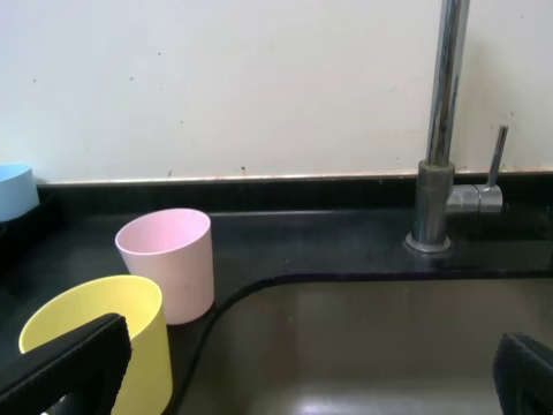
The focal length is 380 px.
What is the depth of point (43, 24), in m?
0.428
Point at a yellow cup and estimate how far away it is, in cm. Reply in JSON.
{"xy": [125, 294], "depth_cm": 25.9}
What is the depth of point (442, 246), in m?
0.408
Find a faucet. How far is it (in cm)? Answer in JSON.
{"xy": [442, 197], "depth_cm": 38.6}
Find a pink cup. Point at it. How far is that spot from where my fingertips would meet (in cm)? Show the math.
Where the fingertips would meet: pixel (312, 345), depth ≈ 9.7 cm
Pink cup: pixel (164, 241), depth ≈ 34.3 cm
Forward = object depth − fingertip depth = 34.3 − 9.7 = 24.6 cm
Right of the fingertips ≈ -13.4 cm
Down from the fingertips ≈ -0.7 cm
Distance = √(forward² + right² + down²) = √(24.6² + (-13.4)² + (-0.7)²) = 28.0 cm
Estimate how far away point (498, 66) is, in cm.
43.8
